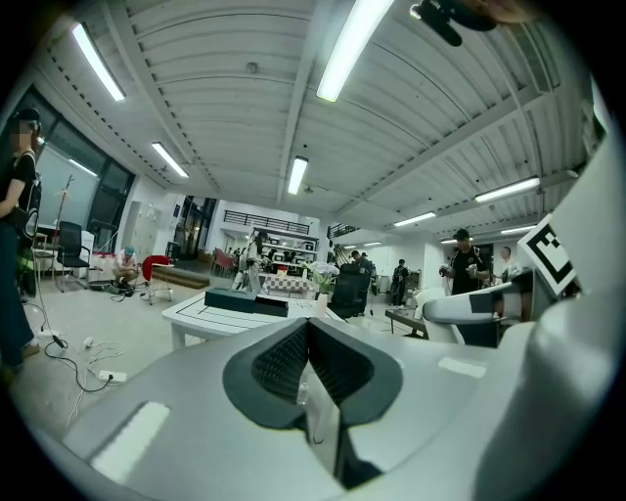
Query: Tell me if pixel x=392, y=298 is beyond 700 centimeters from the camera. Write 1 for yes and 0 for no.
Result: 0
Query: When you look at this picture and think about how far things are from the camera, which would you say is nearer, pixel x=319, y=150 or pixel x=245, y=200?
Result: Pixel x=319, y=150.
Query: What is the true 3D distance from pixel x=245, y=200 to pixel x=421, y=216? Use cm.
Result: 492 centimeters.
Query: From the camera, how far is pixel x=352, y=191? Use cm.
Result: 337 centimeters.
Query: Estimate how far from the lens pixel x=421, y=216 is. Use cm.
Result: 304 centimeters.
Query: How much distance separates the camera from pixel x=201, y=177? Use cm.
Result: 303 centimeters.
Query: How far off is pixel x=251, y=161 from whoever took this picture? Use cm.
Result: 267 centimeters.
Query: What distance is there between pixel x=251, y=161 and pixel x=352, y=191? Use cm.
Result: 237 centimeters.
